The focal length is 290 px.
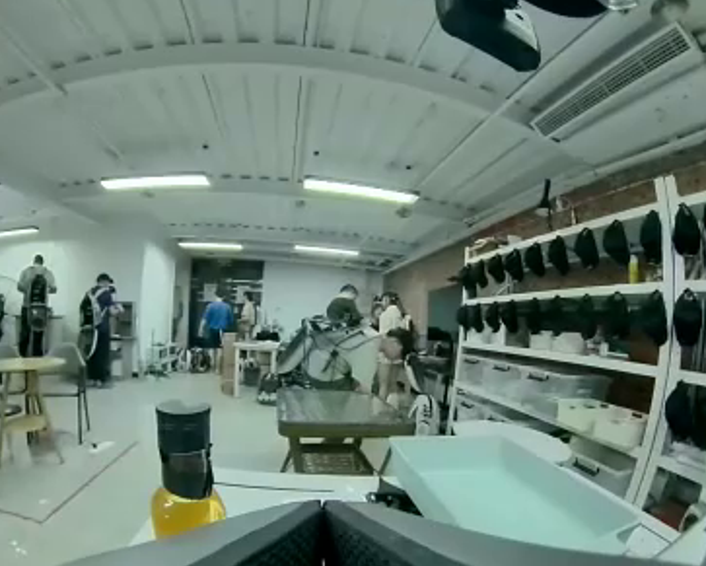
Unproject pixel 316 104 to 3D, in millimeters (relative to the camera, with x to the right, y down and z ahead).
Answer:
(-301, -1648, 2613)

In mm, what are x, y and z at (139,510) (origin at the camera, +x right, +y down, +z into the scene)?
(-1270, 1280, 1113)

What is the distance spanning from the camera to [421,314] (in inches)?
193.32

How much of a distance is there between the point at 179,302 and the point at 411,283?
4.21 metres

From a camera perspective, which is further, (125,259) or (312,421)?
(125,259)

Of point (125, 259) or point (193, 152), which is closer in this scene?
point (193, 152)

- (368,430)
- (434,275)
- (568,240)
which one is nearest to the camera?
(368,430)

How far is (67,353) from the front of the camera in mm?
1995

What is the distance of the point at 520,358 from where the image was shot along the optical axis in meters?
2.50

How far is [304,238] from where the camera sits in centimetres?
531.8

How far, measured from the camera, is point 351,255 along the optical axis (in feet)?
17.78

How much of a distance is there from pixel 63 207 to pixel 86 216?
422 mm

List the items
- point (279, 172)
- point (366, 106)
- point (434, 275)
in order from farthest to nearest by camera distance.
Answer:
point (434, 275), point (279, 172), point (366, 106)

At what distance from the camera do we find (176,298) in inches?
193.78

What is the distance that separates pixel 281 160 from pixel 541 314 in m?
3.19

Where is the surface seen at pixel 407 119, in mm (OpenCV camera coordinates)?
(525, -1569, 2782)

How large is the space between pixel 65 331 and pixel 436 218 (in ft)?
21.10

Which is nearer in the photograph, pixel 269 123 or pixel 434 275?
pixel 269 123

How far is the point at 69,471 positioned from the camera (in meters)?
1.24

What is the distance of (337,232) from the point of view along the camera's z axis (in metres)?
5.56

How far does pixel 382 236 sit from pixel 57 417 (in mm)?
5463

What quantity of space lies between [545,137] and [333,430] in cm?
272.2

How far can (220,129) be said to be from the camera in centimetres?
286.4
